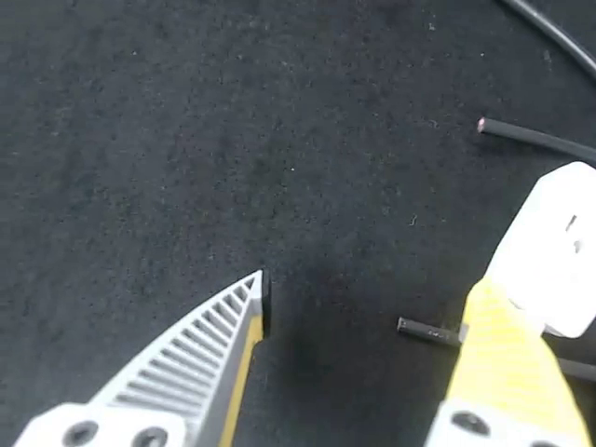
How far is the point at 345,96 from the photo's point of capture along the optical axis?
15.8 centimetres

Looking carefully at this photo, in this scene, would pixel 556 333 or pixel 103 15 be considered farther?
pixel 103 15

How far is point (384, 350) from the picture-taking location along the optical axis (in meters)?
0.142

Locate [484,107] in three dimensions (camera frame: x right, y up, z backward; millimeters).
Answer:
(73, 41, -158)

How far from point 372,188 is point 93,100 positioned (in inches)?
4.24

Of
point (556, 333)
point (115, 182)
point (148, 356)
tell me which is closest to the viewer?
point (148, 356)

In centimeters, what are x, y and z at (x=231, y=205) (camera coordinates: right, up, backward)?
(-2.0, 0.5, -15.0)

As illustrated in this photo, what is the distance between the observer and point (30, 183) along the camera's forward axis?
152 mm

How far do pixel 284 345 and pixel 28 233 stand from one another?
0.097 metres

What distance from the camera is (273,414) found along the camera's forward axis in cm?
13.8

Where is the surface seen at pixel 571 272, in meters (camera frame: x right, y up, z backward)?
(0.085, -0.016, -0.128)

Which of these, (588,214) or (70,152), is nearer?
(588,214)

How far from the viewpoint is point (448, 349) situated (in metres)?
0.142

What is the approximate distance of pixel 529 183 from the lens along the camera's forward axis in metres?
0.153

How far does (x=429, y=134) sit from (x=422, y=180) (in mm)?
18

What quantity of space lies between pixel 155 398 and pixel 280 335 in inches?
2.55

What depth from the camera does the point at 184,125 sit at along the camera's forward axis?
15.6 cm

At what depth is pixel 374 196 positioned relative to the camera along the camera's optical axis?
15.1cm

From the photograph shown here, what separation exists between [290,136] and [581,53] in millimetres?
116

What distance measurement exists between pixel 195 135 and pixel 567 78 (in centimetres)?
14.1

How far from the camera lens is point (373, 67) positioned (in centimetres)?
16.0

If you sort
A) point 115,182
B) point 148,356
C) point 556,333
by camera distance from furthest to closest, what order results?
1. point 115,182
2. point 556,333
3. point 148,356
